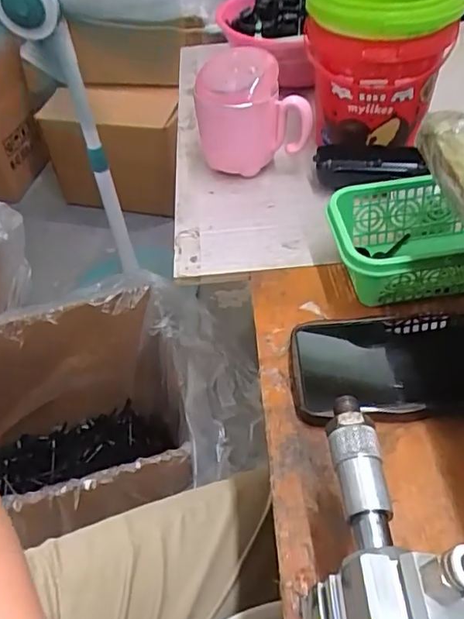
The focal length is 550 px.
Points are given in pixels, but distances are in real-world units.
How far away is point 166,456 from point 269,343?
280 mm

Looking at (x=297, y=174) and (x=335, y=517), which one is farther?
(x=297, y=174)

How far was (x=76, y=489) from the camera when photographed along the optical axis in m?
0.603

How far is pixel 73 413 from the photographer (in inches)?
37.79

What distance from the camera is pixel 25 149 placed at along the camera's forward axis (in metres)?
1.757

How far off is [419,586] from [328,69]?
0.437 metres

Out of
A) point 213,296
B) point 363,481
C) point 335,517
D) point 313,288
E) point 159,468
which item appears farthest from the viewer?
point 213,296

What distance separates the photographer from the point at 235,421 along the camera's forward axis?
59.4cm

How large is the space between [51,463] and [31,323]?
0.264m

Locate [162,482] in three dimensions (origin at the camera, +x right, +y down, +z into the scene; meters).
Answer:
(-0.078, 0.193, 0.619)

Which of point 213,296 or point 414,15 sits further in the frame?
point 213,296

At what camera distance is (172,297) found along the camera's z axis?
2.732 ft

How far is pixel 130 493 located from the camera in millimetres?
616

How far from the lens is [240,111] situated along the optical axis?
0.482m

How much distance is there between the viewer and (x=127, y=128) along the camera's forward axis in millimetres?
1412

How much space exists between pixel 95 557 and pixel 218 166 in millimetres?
371

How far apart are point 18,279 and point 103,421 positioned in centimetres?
37.1

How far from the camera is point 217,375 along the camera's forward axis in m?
0.644

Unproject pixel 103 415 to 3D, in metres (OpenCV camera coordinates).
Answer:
(-0.233, 0.192, 1.001)

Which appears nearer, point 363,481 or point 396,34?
point 363,481

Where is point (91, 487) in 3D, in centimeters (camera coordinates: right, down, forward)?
(-15.3, 19.4, 60.3)

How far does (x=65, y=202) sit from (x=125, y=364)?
106.5 centimetres

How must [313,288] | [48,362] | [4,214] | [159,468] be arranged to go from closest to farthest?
[313,288] < [159,468] < [48,362] < [4,214]
